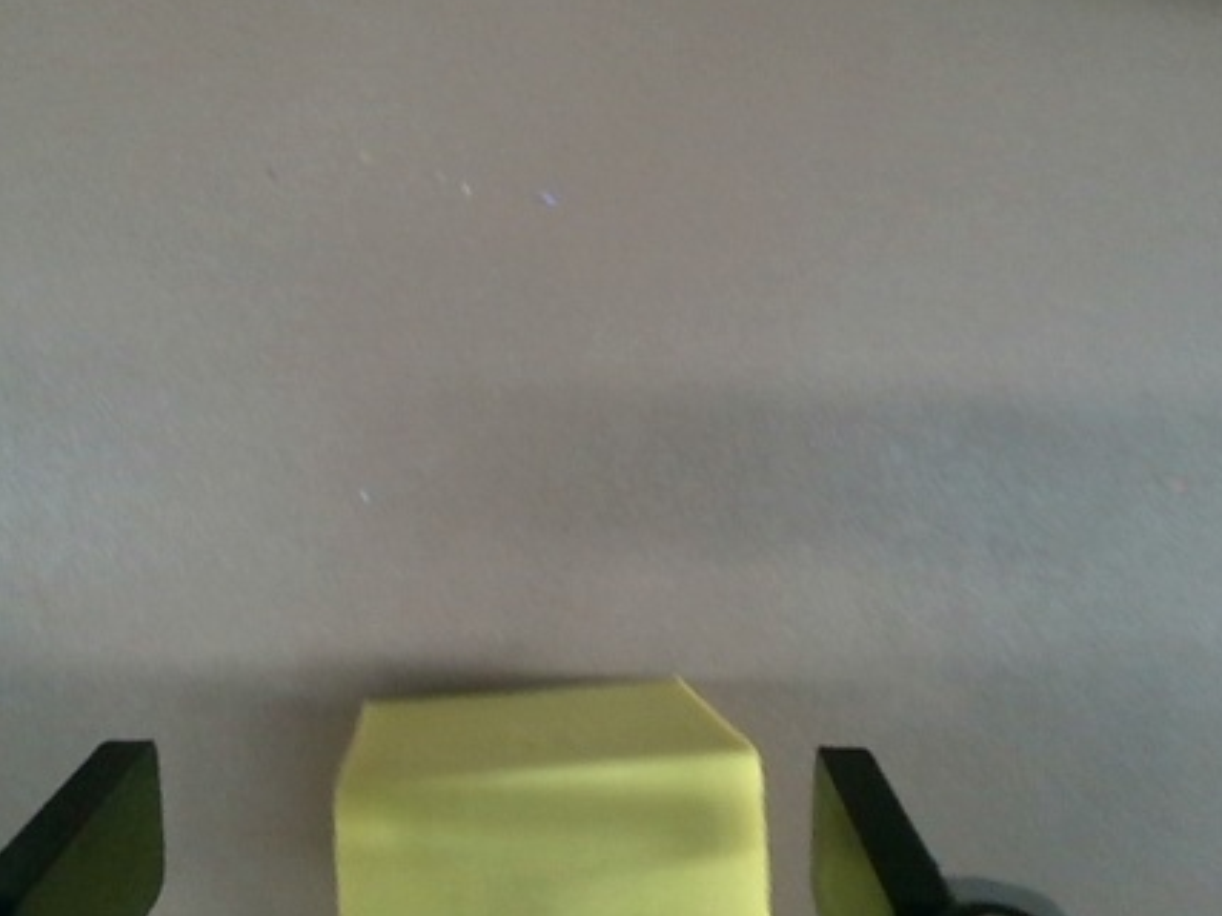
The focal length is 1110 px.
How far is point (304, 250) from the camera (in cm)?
22.1
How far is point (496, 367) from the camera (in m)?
0.22
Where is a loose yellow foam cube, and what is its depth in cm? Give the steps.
Location: (553, 874)
Edge pixels: (339, 889), (768, 869)
Span in pixels = √((768 − 339)² + (889 − 869)²) = 429 px
Actual span ≈ 6.1 cm
Depth = focal length × actual span ÷ span in pixels = 1110 × 6.1 ÷ 429 = 15.8 cm
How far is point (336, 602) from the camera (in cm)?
21.7
